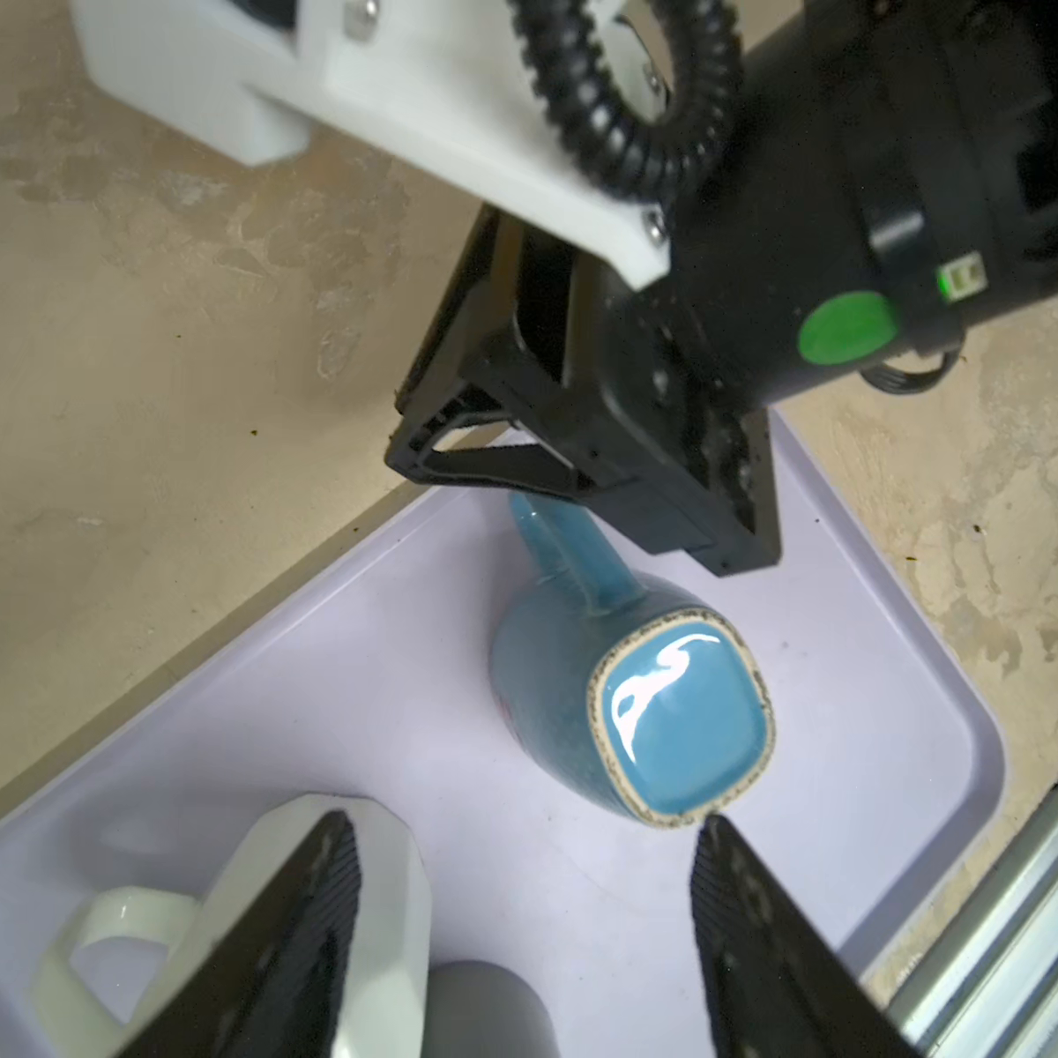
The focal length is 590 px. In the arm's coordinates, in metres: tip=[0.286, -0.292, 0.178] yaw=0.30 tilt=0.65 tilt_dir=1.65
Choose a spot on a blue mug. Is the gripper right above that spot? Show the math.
Blue mug: pixel (631, 692)
Spot straight below the gripper: (477, 709)
Error right in the image: about 0.033 m
Error up in the image: about 0.017 m
Image right, in the arm's axes = (cos(yaw), sin(yaw)) = (cos(0.30), sin(0.30)) = (0.955, 0.296)
Image up, in the arm's axes = (-sin(yaw), cos(yaw)) = (-0.296, 0.955)
Move = error right * image right + error up * image up = 0.033 * (0.955, 0.296) + 0.017 * (-0.296, 0.955) = (0.026, 0.026) m
Goal = tip + move = (0.286, -0.292) + (0.026, 0.026) = (0.312, -0.266) m
Distance to move = sqrt(0.026^2 + 0.026^2) = 0.037 m
Lined up (within 0.02 m)? 0.037 >= 0.02, so no
